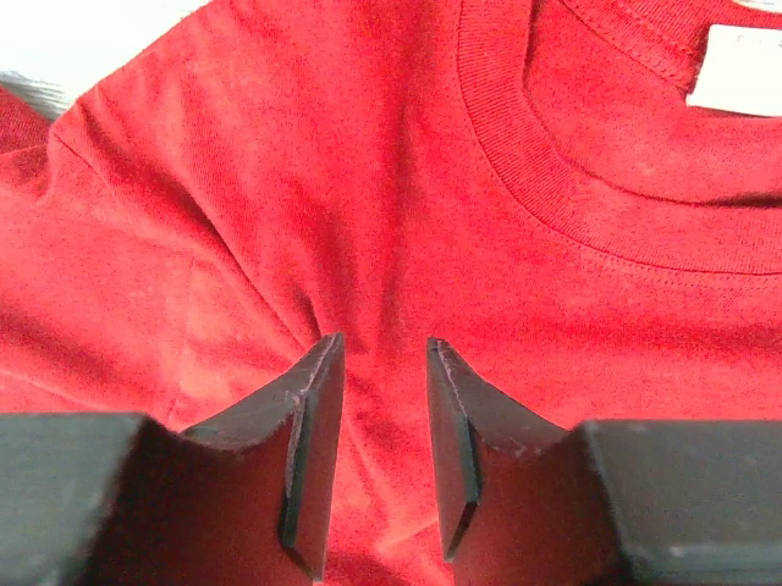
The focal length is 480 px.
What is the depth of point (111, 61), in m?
0.158
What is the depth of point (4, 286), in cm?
18.9
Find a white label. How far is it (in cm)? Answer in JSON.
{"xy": [739, 78], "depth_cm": 12.7}
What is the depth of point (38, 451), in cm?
3.4
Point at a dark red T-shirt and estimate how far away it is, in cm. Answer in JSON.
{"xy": [490, 176], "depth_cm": 14.7}
